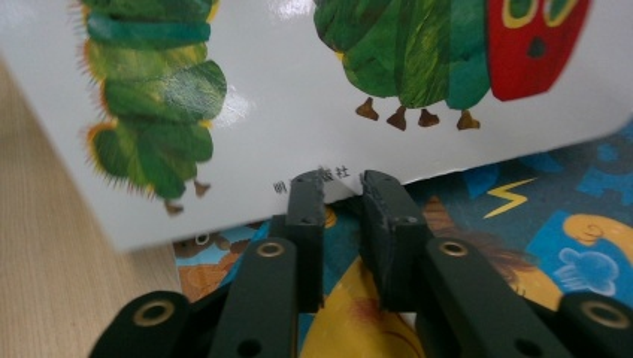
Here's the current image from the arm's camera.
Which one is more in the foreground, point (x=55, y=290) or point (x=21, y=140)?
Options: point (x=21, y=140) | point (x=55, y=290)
point (x=55, y=290)
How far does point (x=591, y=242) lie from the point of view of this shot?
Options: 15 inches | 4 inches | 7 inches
4 inches
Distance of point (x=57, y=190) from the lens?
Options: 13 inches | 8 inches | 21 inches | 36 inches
8 inches
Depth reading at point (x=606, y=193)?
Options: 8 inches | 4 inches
4 inches
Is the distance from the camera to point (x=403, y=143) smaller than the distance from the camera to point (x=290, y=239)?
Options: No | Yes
No
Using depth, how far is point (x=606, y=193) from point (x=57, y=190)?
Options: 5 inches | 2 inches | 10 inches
10 inches
